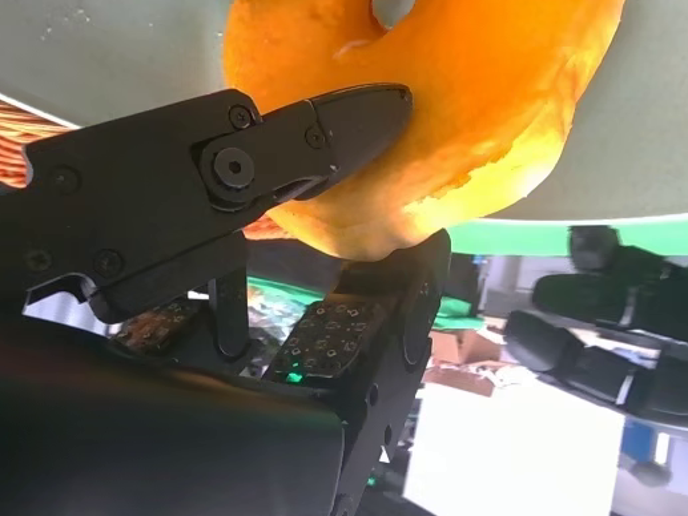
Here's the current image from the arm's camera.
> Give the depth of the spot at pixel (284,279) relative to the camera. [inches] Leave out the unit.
38
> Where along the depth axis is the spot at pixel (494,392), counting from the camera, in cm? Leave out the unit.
240
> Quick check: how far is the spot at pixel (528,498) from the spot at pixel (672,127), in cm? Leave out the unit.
243
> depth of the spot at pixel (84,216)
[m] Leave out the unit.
0.07
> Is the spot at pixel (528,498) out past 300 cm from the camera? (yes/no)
no
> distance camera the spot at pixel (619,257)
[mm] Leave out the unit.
234
